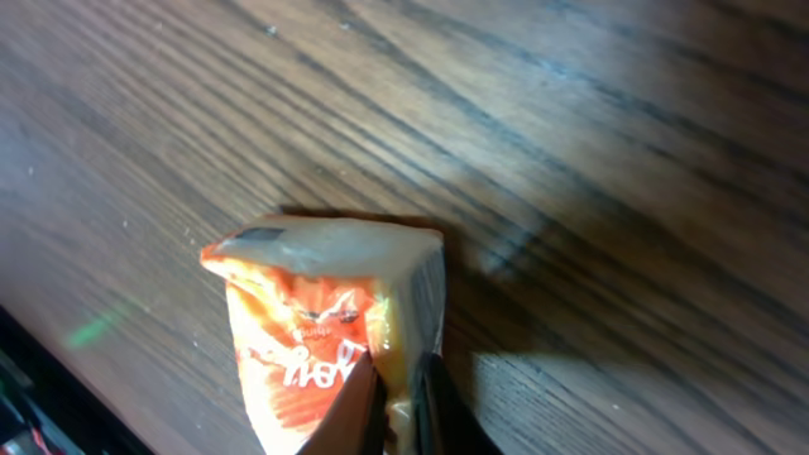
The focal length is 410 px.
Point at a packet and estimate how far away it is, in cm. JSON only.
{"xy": [335, 278], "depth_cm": 7.9}
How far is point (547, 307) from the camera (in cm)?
8.3
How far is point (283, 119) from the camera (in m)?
0.10
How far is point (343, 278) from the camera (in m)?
0.08
